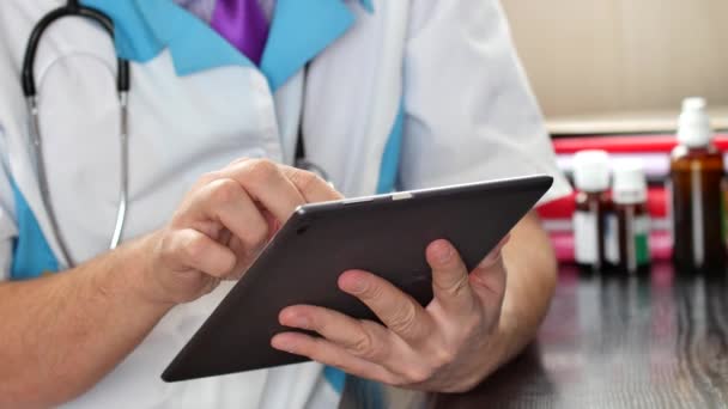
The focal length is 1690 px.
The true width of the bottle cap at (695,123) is 0.02 m.
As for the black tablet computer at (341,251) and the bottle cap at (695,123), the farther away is the bottle cap.
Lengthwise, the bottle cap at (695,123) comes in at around 0.04 m.
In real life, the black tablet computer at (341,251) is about 0.22 m long.
